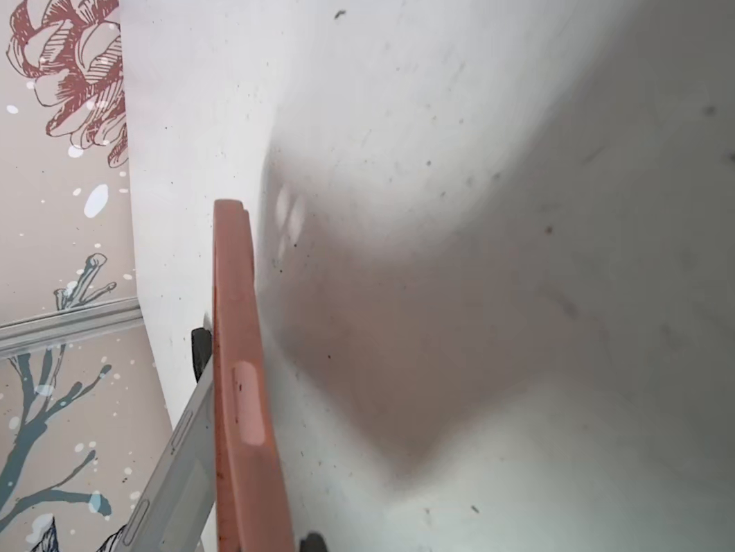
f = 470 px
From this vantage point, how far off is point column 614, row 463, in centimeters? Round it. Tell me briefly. Measured from the camera, point column 614, row 463 is 9 centimeters away.
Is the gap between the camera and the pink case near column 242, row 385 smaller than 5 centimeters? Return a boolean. False
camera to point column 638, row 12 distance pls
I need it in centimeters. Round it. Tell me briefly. Point column 638, row 12 sits 8 centimeters from the camera.
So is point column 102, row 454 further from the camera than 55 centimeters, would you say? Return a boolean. True
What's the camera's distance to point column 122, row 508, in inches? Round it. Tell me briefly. From the viewpoint of this photo, point column 122, row 508 is 27 inches away.
